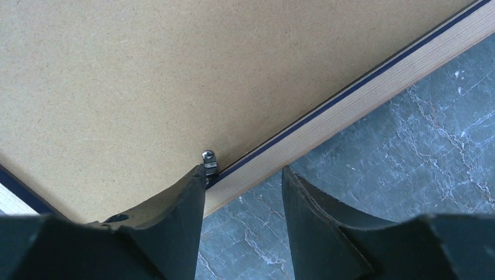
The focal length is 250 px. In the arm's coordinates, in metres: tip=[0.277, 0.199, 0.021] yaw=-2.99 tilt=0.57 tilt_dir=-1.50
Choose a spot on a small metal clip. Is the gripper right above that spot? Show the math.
Small metal clip: pixel (209, 160)
Where the gripper would land: (244, 169)
Error right in the picture ≈ -0.020 m
Error up in the picture ≈ 0.005 m
Picture right, in the arm's axes = (cos(yaw), sin(yaw)) = (cos(-2.99), sin(-2.99)) = (-0.989, -0.151)
Picture up, in the arm's axes = (-sin(yaw), cos(yaw)) = (0.151, -0.989)
Move = error right × picture right + error up × picture up = -0.020 × (-0.989, -0.151) + 0.005 × (0.151, -0.989) = (0.021, -0.002) m
Goal = tip + move = (0.277, 0.199) + (0.021, -0.002) = (0.298, 0.197) m
Length of the move = √(0.021² + (-0.002)²) = 0.021 m
Lined up (within 0.02 m)? 0.021 ≥ 0.02, so no
